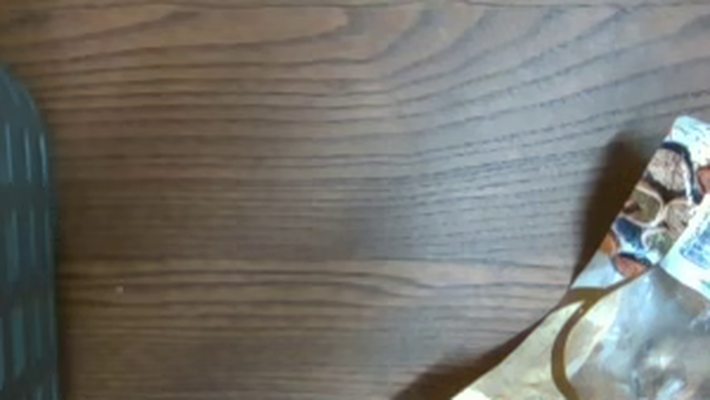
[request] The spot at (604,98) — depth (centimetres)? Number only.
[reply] 38
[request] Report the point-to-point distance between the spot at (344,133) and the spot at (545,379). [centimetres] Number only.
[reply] 15
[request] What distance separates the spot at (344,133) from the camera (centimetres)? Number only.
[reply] 37
